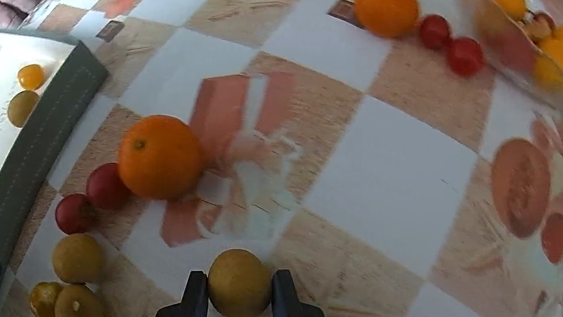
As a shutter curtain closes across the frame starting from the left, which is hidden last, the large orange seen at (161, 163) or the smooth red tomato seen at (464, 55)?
the smooth red tomato
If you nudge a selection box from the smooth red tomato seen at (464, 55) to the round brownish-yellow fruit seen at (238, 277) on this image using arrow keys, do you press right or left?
left
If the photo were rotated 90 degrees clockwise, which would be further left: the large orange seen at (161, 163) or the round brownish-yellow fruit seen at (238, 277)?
the round brownish-yellow fruit
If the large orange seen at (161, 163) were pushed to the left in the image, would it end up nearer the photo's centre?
no
